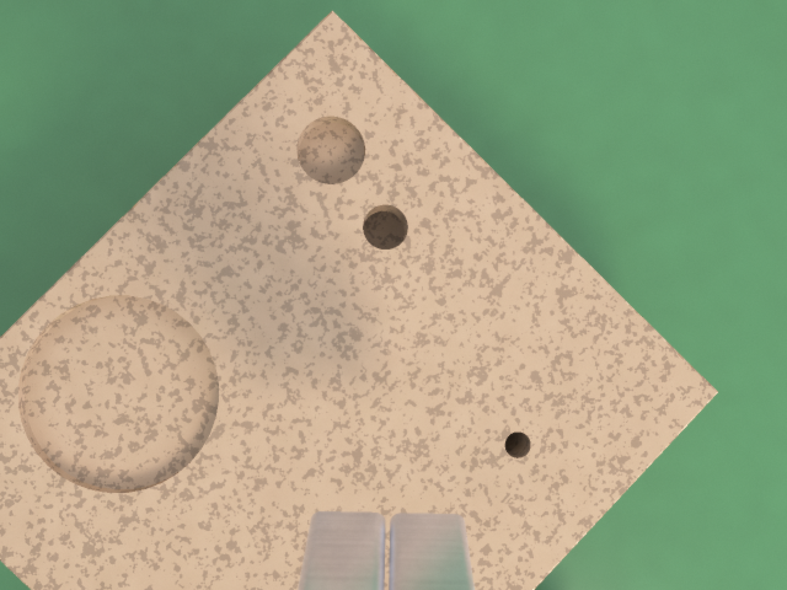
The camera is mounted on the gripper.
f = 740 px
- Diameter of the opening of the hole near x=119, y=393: 4.1 centimetres
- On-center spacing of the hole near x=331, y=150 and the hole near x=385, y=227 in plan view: 2.0 centimetres
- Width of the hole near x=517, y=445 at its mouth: 0.6 centimetres
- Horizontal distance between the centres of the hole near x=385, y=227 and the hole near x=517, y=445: 5.5 centimetres
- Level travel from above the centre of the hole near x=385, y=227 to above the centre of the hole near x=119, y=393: 6.6 centimetres
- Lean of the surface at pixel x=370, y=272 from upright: 90°
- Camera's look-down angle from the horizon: 86°
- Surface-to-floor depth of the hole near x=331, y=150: 0.5 centimetres
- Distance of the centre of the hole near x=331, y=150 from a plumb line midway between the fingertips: 7.4 centimetres
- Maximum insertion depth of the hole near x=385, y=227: 1.0 centimetres
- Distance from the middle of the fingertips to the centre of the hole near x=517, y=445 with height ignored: 3.2 centimetres
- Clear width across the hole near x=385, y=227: 1.0 centimetres
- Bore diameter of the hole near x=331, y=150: 1.5 centimetres
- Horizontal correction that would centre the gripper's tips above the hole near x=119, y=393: 5.9 centimetres
